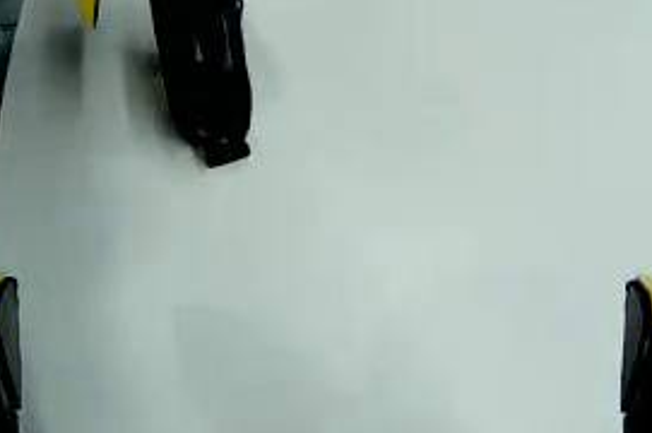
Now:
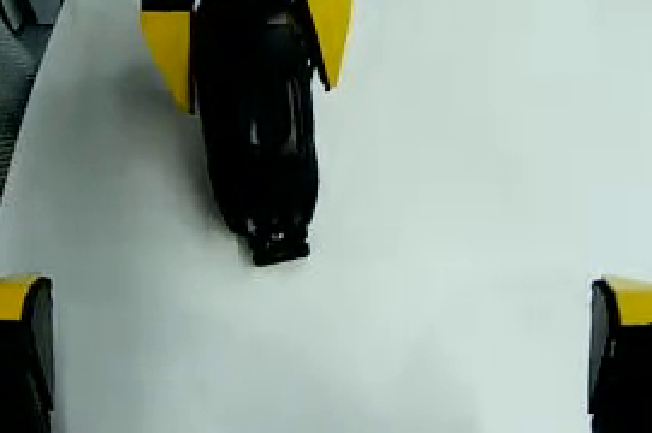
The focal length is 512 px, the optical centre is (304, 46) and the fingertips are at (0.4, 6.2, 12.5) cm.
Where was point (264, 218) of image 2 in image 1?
[212, 126]
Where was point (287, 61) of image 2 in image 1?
out of view
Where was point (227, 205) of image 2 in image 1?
[181, 121]
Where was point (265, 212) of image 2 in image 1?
[212, 120]
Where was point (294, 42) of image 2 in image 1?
out of view
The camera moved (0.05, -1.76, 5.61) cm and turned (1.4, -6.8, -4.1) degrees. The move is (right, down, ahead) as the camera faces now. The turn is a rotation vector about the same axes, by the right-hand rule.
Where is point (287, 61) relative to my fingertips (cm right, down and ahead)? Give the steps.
Same point in image 1: out of view, so can't triangulate
Depth ≈ 19.1 cm
Right of the camera = (x − centre x) × depth / focal length = (287 − 304) × 19.1 / 512 = -0.6 cm
Down from the camera = (y − centre y) × depth / focal length = (61 − 46) × 19.1 / 512 = 0.6 cm
Offset = (right, down, depth) − fingertips = (-0.6, 0.6, 19.1) − (0.4, 6.2, 12.5) = (-1.0, -5.6, 6.6) cm
Between the fingers? no
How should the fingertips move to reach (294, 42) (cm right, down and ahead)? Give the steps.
Same point in image 1: out of view, so can't triangulate
Depth ≈ 19.4 cm
Right of the camera = (x − centre x) × depth / focal length = (294 − 304) × 19.4 / 512 = -0.4 cm
Down from the camera = (y − centre y) × depth / focal length = (42 − 46) × 19.4 / 512 = -0.2 cm
Offset = (right, down, depth) − fingertips = (-0.4, -0.2, 19.4) − (0.4, 6.2, 12.5) = (-0.8, -6.4, 6.9) cm
Between the fingers? no
